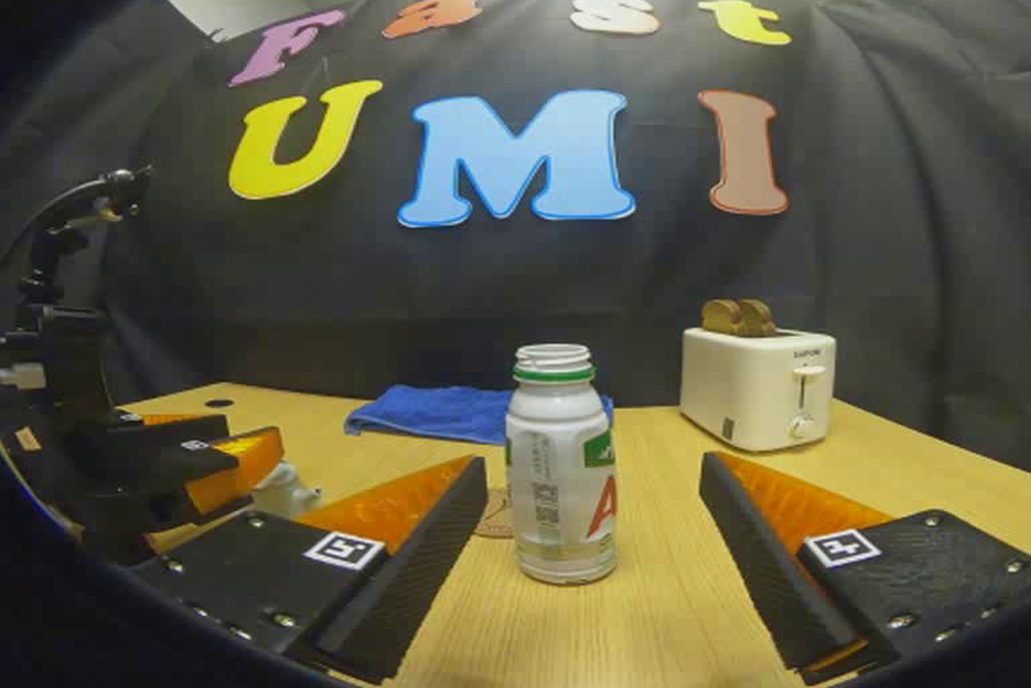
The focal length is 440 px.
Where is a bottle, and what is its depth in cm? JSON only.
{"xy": [563, 488], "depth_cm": 19.9}
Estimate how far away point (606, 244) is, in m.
0.616
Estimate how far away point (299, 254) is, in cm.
62.0
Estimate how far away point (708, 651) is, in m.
0.150
